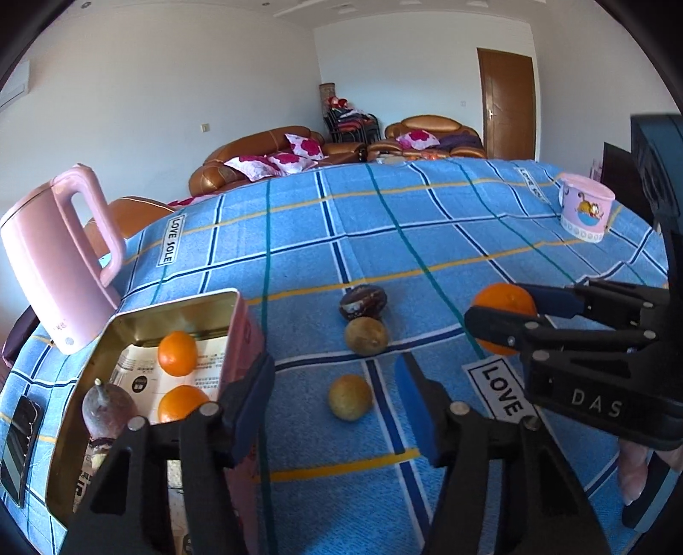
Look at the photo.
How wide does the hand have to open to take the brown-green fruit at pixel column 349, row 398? about 25 millimeters
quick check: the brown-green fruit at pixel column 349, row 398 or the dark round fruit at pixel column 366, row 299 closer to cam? the brown-green fruit
